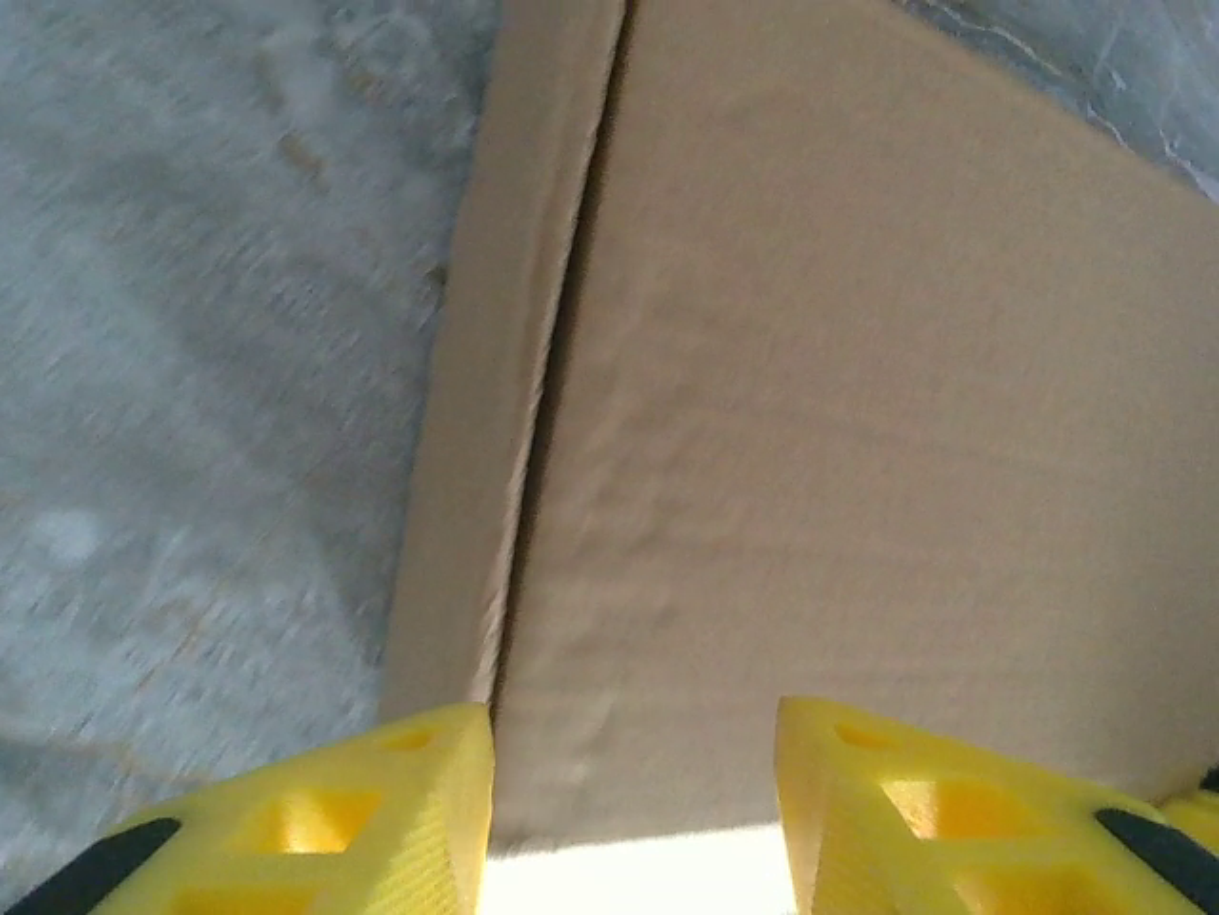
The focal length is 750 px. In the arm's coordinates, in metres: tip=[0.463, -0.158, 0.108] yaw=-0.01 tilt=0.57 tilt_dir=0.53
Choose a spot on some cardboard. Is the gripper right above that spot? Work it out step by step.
Cardboard: at (861, 437)
Where the gripper would land: (526, 639)
Offset right in the picture ≈ 0.075 m
Offset up in the picture ≈ 0.029 m
Picture right, in the arm's axes = (cos(yaw), sin(yaw)) = (cos(-0.01), sin(-0.01)) = (1.000, -0.010)
Picture up, in the arm's axes = (-sin(yaw), cos(yaw)) = (0.010, 1.000)
Move = offset right * picture right + offset up * picture up = 0.075 * (1.000, -0.010) + 0.029 * (0.010, 1.000) = (0.075, 0.028) m
New position = tip + move = (0.463, -0.158) + (0.075, 0.028) = (0.538, -0.130) m
Length of the move = sqrt(0.075^2 + 0.028^2) = 0.080 m
Lined up (within 0.02 m)? 0.080 >= 0.02, so no
